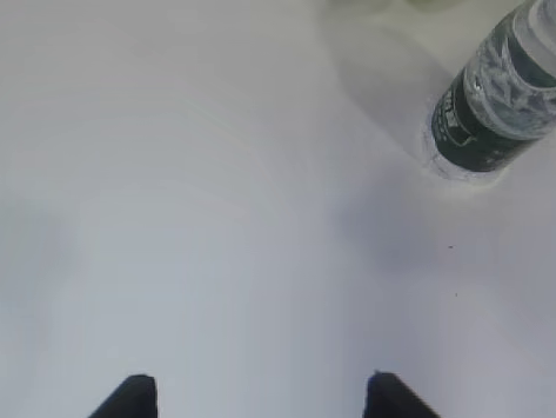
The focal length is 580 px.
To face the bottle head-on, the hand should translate 131 mm right and 63 mm up.
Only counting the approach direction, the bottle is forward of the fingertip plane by 181 mm.
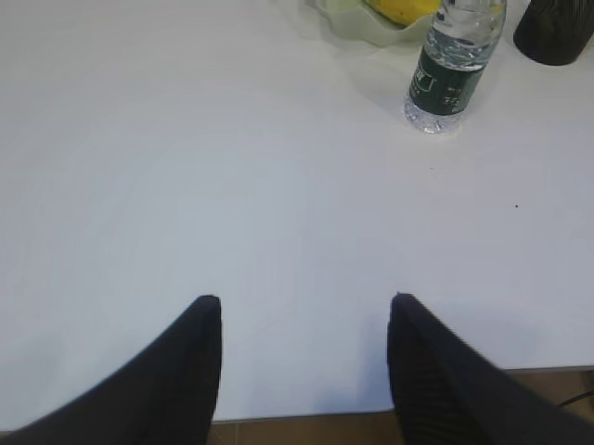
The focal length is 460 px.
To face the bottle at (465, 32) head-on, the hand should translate 134 mm right and 71 mm up.
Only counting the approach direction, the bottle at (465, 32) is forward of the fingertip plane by 305 mm.
